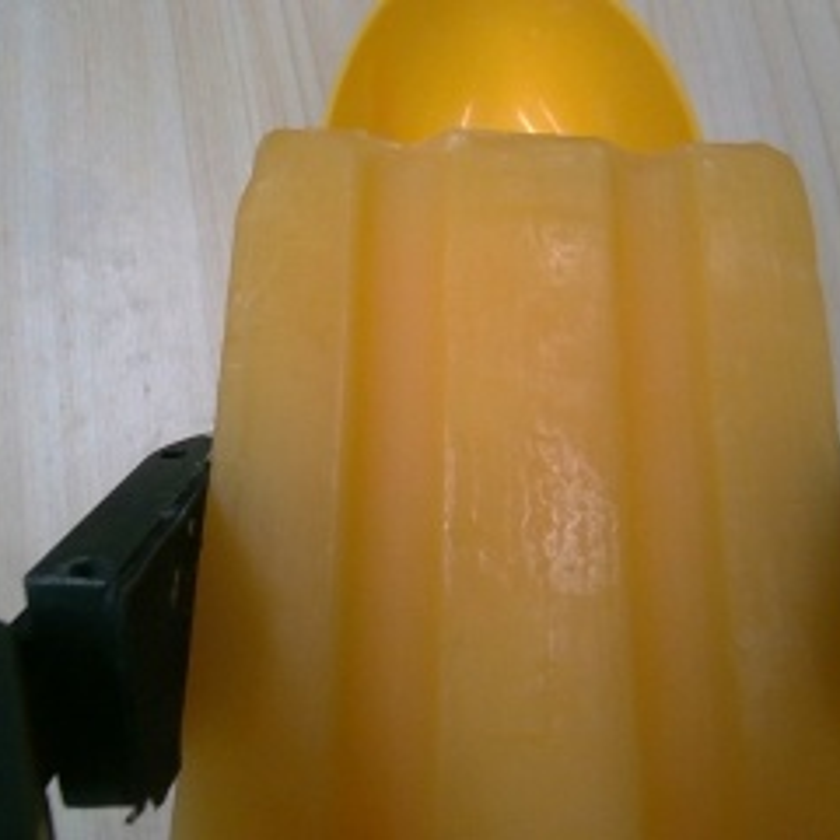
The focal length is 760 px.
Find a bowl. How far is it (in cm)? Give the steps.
Location: (512, 68)
Opposite edges: (346, 66), (678, 76)
Span in pixels = √((678 - 346)² + (76 - 66)²) = 332 px
Real span ≈ 6.5 cm
Depth = focal length × real span / span in pixels = 760 × 6.5 / 332 = 14.9 cm
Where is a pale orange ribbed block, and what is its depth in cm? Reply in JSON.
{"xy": [519, 509], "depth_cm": 7.5}
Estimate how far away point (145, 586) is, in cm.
6.6
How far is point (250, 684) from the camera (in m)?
0.073
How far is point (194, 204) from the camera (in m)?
0.204
